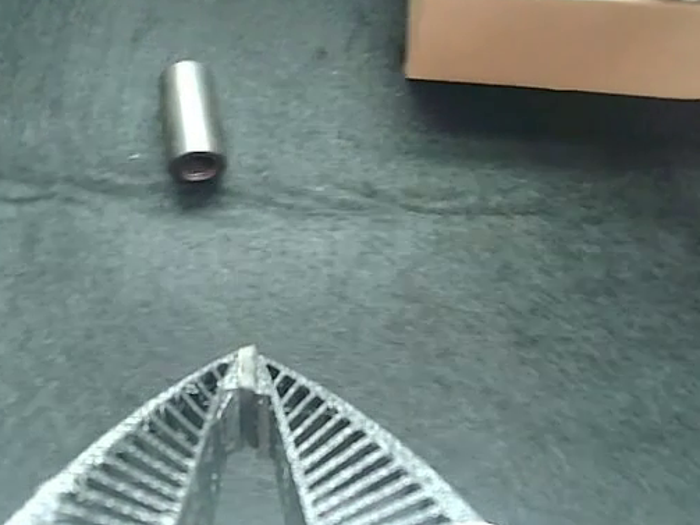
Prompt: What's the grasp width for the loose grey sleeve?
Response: About 16 millimetres.

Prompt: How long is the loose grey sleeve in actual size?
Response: About 37 millimetres.

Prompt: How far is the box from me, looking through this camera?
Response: About 184 millimetres.

